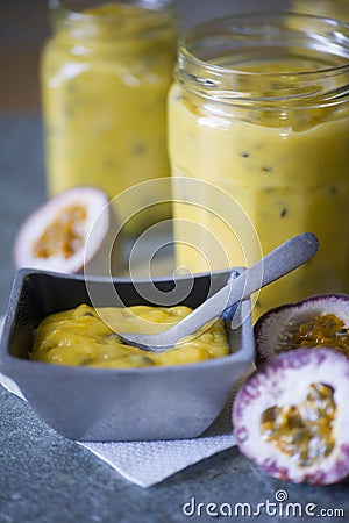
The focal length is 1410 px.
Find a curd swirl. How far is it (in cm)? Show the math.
Location: (107, 344)
Edge pixels: (35, 337), (226, 337)
Size in the image = 226 - 35 = 191 px
Actual size ≈ 7.3 cm
Distance from the camera = focal length * actual size / size in the image = 1410 * 7.3 / 191 = 53.9 cm
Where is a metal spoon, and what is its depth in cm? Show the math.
Location: (232, 293)
Edge pixels: (139, 346), (315, 239)
Size in the image = sqrt((315 - 139)^2 + (346 - 239)^2) = 206 px
Actual size ≈ 8.0 cm
Distance from the camera = focal length * actual size / size in the image = 1410 * 8.0 / 206 = 54.8 cm
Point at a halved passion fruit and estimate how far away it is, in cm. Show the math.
Location: (65, 233)
Edge pixels: (14, 263), (109, 206)
Size in the image = sqrt((109 - 14)^2 + (263 - 206)^2) = 111 px
Actual size ≈ 5.3 cm
Distance from the camera = focal length * actual size / size in the image = 1410 * 5.3 / 111 = 67.3 cm
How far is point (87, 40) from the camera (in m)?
0.70
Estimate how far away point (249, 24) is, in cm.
65.7
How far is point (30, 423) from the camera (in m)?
0.56
